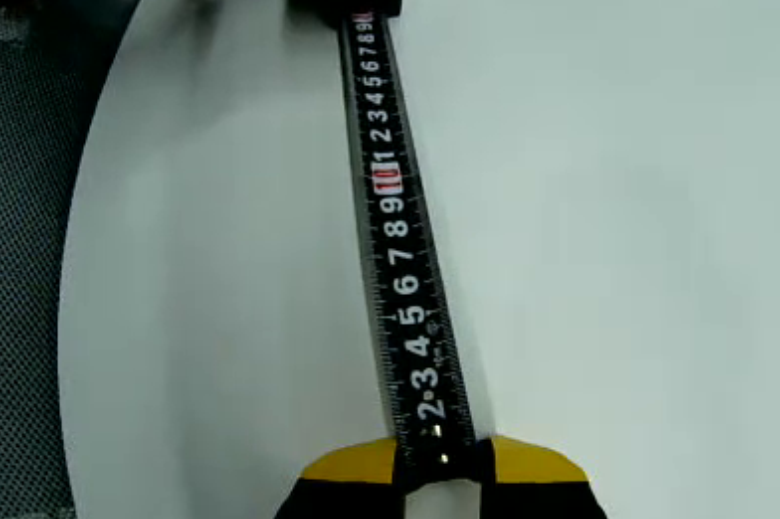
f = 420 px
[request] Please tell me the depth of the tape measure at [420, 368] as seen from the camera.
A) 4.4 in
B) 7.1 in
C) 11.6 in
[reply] A
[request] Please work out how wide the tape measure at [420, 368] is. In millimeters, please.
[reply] 22 mm.
